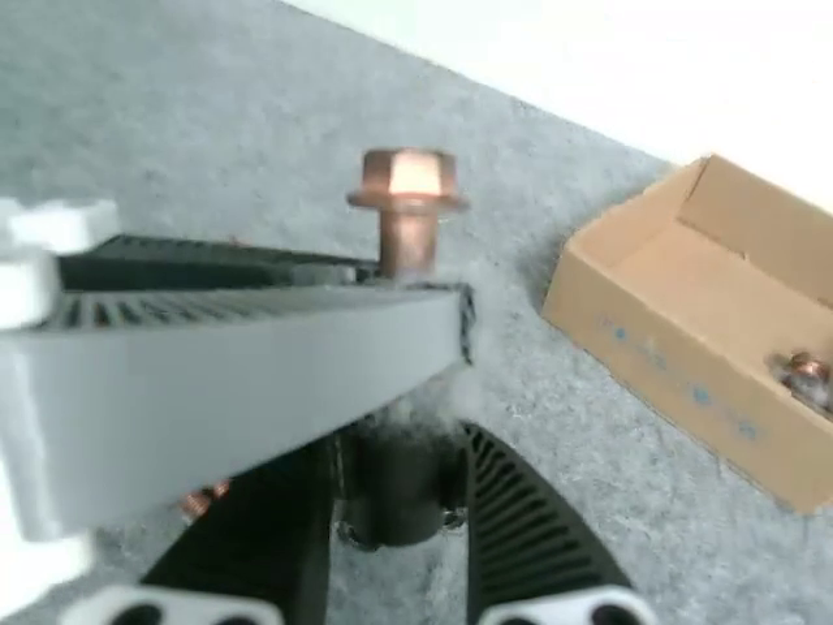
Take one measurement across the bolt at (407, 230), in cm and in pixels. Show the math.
Real size ≈ 2.3 cm
Edges: (404, 148), (410, 276)
Size in the image = √((410 - 404)² + (276 - 148)²) = 128 px
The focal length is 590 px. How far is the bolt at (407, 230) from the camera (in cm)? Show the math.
Depth = focal length · real size / size in the image = 590 · 2.3 / 128 = 10.6 cm
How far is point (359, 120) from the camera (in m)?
0.446
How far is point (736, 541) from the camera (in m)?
0.241
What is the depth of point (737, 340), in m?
0.322
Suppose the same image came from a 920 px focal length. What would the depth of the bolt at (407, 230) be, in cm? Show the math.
Depth = focal length · real size / size in the image = 920 · 2.3 / 128 = 16.5 cm
